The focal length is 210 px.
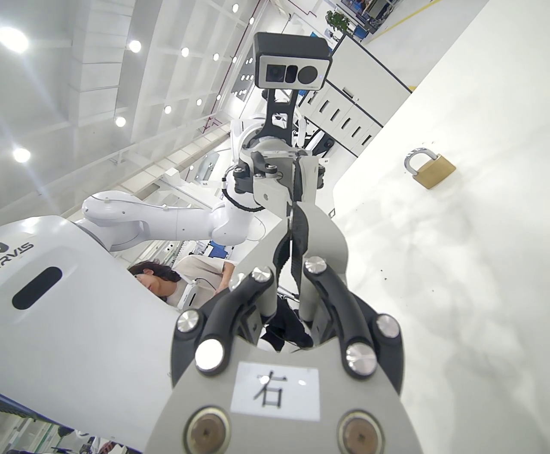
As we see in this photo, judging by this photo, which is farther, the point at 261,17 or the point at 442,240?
the point at 261,17

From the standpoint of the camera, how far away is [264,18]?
482.0cm

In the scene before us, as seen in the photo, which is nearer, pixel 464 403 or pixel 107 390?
pixel 464 403

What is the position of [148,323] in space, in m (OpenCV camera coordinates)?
(-0.230, 0.192, 0.349)

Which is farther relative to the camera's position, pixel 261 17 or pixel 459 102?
pixel 261 17

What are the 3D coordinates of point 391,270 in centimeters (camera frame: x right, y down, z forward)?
(15.7, 7.6, 28.2)

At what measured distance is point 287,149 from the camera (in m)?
0.22

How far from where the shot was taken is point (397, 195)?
0.35m

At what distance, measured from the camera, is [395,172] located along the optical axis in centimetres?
38.6

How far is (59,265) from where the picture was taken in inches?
11.82

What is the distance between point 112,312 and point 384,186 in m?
0.54

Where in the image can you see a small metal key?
(291,213)

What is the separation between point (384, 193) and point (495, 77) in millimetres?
226

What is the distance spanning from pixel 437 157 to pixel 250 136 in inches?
9.66

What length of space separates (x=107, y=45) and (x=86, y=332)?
3823 millimetres

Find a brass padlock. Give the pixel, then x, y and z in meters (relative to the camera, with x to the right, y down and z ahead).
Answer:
(429, 169), at (0.205, -0.062, 0.273)

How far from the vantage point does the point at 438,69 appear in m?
0.42

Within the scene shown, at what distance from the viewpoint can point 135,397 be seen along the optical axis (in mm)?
280

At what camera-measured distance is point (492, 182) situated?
0.21m
